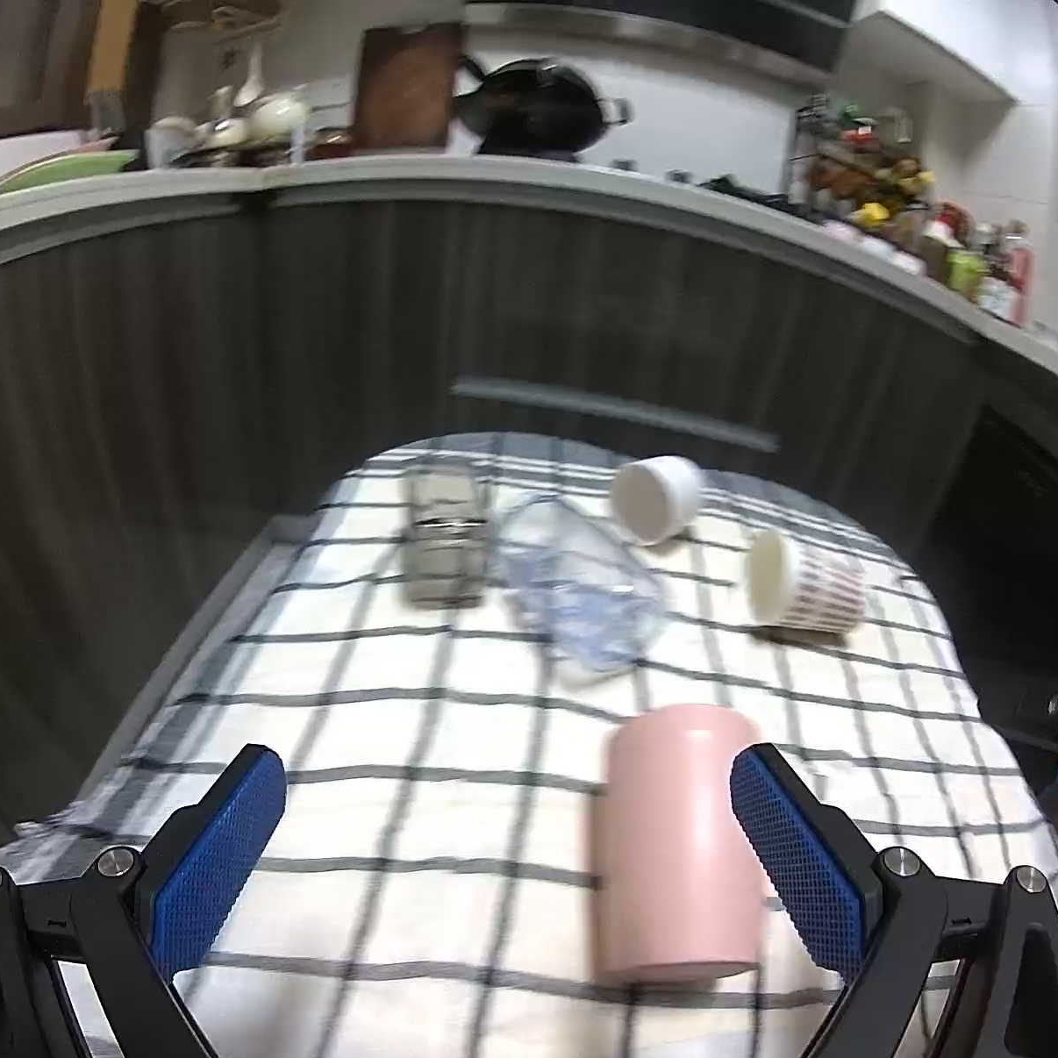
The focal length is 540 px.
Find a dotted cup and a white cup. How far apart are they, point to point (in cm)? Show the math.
Dotted cup: pixel (804, 584), depth ≈ 33.2 cm
White cup: pixel (655, 496), depth ≈ 40.7 cm
Difference across the image ≈ 11.3 cm
Depth difference = 40.7 - 33.2 = 7.5 cm
Straight-line distance = sqrt(difference across the image^2 + depth difference^2) = sqrt(11.3^2 + 7.5^2) = 13.6 cm
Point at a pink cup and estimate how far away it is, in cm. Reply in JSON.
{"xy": [677, 847], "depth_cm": 17.5}
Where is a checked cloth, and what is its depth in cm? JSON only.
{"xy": [383, 703], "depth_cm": 28.7}
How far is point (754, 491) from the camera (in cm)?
55.1
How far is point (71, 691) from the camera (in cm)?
53.5
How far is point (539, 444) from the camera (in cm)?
57.1
